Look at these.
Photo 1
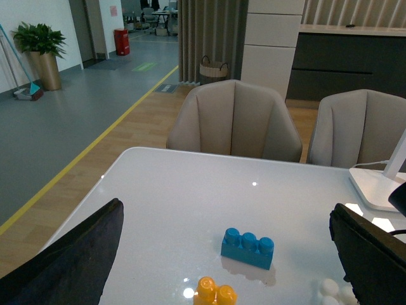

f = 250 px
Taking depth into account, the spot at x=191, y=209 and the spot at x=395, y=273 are 55.3 cm apart.
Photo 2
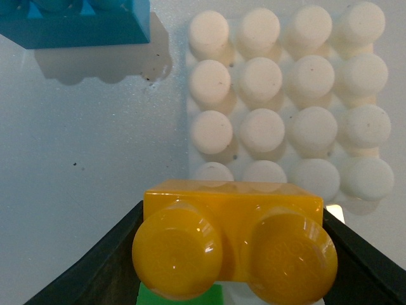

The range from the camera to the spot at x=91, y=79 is 18.3 cm.
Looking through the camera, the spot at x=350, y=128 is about 15.0 cm away.
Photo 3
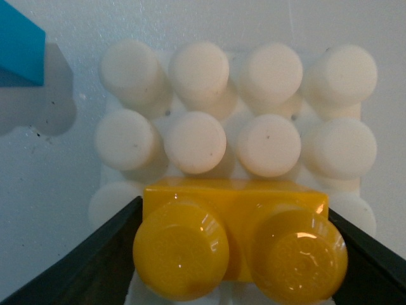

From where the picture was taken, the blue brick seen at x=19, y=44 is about 11.0 cm away.
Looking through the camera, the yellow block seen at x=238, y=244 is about 8.0 cm away.
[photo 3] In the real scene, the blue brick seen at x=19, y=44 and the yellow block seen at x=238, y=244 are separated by 12.3 cm, point to point.
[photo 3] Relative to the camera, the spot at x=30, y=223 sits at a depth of 13.1 cm.
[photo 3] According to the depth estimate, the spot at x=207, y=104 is 11.0 cm from the camera.
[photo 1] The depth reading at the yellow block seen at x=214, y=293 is 37.6 cm.
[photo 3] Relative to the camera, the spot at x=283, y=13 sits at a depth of 13.0 cm.
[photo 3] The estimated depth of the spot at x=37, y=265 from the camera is 12.9 cm.
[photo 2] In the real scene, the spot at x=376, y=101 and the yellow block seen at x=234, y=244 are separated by 15.0 cm, point to point.
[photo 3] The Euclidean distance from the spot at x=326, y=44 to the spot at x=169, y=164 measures 10.0 cm.
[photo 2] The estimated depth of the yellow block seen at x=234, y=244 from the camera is 8.0 cm.
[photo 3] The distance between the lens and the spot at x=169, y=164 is 11.4 cm.
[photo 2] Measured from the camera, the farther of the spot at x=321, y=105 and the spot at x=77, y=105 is the spot at x=77, y=105.
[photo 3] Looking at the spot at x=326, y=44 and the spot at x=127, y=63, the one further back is the spot at x=326, y=44.
